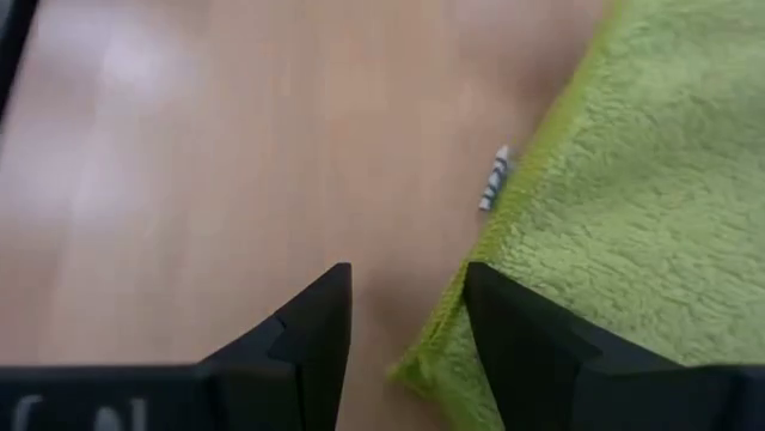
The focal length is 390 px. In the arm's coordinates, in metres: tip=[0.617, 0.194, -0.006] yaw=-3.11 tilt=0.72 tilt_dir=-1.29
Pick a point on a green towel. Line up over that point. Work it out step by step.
Green towel: pixel (625, 231)
Spot straight below the gripper: (421, 284)
Gap right in the image ≈ 0.057 m
Gap up in the image ≈ 0.012 m
Image right, in the arm's axes = (cos(yaw), sin(yaw)) = (cos(-3.11), sin(-3.11)) = (-1.000, -0.032)
Image up, in the arm's axes = (-sin(yaw), cos(yaw)) = (0.032, -1.000)
Move = gap right × image right + gap up × image up = 0.057 × (-1.000, -0.032) + 0.012 × (0.032, -1.000) = (-0.057, -0.014) m
Goal = tip + move = (0.617, 0.194) + (-0.057, -0.014) = (0.560, 0.180) m
Length of the move = √((-0.057)² + (-0.014)²) = 0.059 m
Lined up already (within 0.02 m)? 0.059 ≥ 0.02, so no
